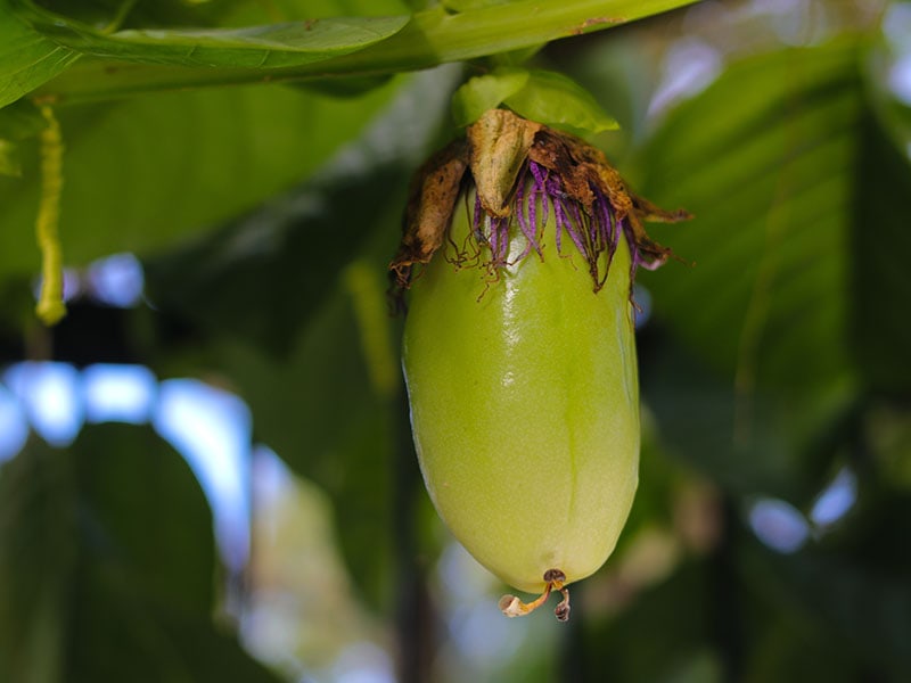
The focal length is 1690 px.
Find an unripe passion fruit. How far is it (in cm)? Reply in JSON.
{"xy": [524, 350], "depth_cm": 40.7}
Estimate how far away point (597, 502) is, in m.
0.407
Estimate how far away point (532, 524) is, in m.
0.405
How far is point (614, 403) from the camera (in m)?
0.412
